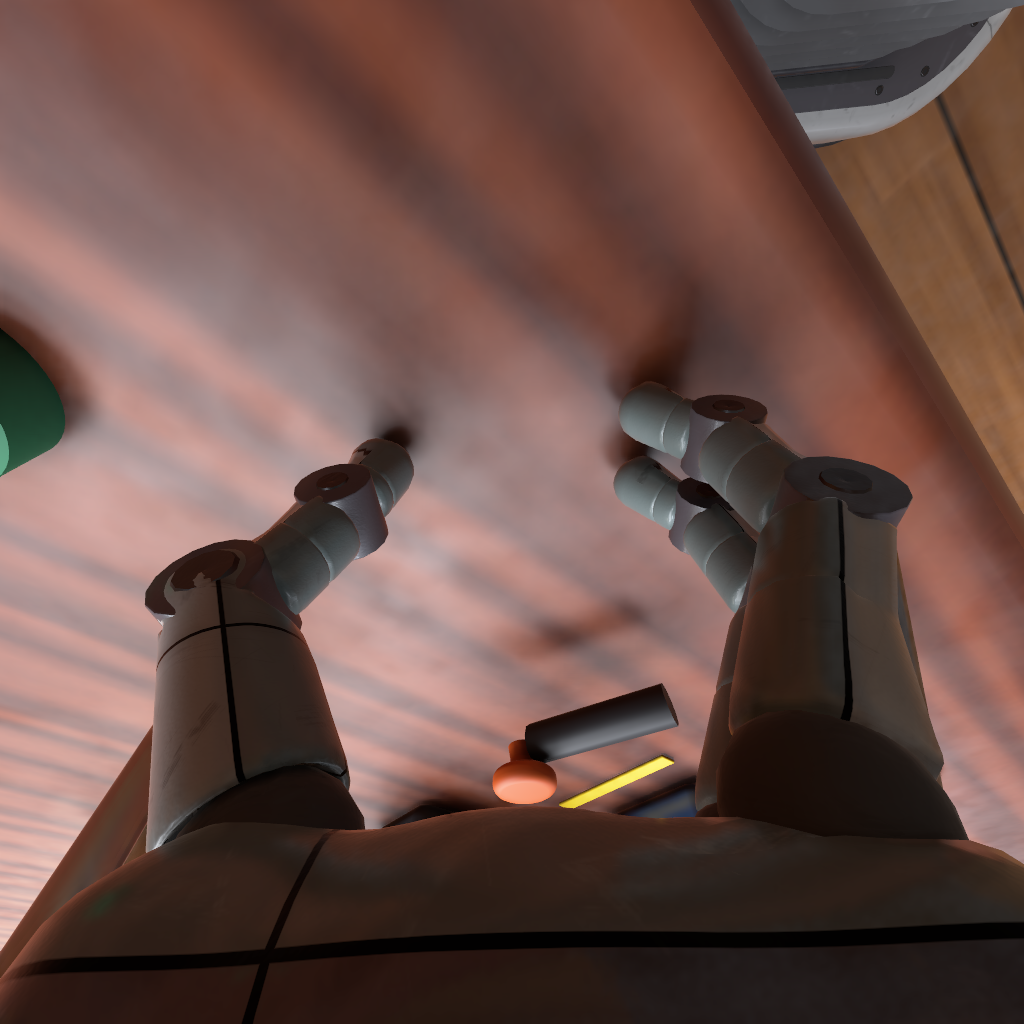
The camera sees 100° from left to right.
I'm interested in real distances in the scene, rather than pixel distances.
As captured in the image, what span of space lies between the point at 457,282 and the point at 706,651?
18.6cm

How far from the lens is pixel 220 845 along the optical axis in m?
0.037

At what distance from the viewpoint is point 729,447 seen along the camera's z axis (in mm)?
88

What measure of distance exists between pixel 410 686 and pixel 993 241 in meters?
1.229

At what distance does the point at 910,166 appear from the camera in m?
0.711

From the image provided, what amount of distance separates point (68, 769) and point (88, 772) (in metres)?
0.010

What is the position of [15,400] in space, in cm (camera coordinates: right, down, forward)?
(-13.0, -2.9, 11.2)

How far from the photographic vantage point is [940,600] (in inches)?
7.15

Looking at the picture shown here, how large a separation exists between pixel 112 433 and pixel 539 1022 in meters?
0.172

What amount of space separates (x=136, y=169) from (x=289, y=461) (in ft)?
0.243

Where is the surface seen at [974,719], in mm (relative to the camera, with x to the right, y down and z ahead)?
(261, 117, 241)

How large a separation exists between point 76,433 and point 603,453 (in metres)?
0.162

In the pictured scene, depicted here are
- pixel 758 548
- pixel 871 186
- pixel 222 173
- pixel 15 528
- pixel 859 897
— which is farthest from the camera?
pixel 871 186

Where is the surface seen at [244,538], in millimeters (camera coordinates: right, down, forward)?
(-97, 10, 155)

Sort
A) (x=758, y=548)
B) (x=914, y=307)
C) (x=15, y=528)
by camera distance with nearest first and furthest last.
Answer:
(x=758, y=548)
(x=15, y=528)
(x=914, y=307)

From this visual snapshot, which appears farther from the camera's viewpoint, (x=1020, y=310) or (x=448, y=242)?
(x=1020, y=310)

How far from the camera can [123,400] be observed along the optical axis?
12.4 centimetres

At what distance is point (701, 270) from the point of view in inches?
4.23

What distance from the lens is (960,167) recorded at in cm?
71.3

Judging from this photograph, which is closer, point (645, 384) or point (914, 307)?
point (645, 384)

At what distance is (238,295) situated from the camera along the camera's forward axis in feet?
0.357

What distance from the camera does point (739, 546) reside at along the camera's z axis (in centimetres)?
9.4

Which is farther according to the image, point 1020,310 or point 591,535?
point 1020,310
